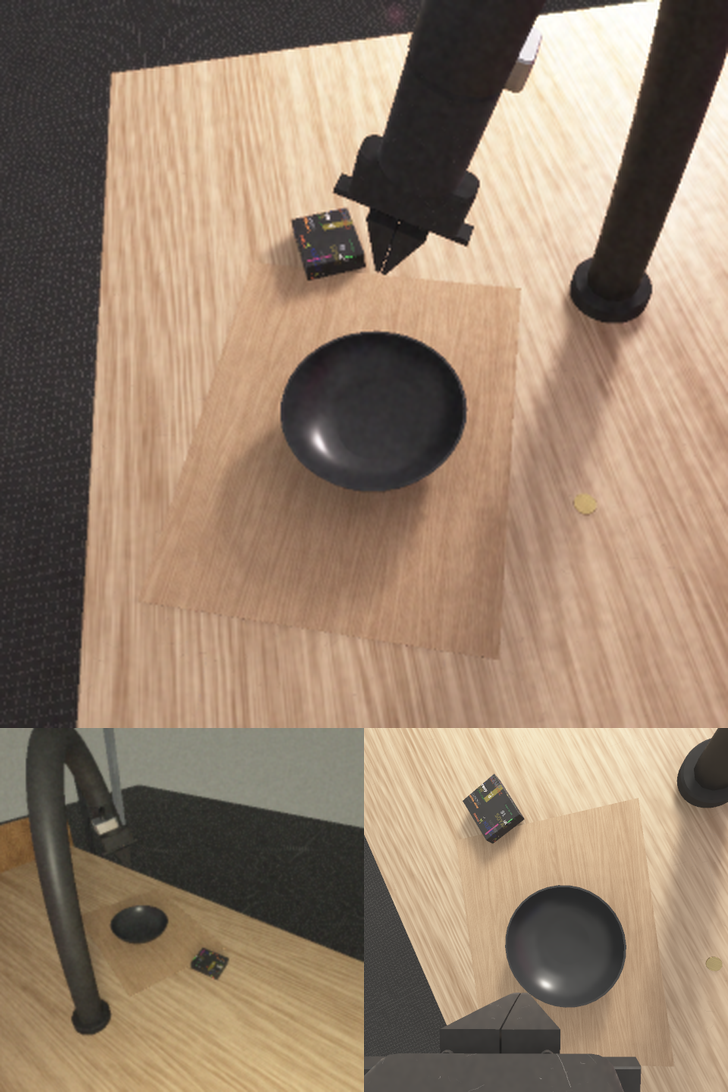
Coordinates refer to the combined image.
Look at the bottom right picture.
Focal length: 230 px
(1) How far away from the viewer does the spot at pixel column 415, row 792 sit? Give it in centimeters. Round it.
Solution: 46cm
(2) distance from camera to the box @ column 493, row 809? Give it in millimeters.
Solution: 394mm
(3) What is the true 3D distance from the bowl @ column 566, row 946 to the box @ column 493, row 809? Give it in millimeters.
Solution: 263mm
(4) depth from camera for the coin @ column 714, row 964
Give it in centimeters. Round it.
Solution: 33cm
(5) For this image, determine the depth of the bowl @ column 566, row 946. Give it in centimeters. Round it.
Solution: 39cm
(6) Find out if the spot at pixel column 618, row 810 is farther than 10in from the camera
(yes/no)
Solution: Yes
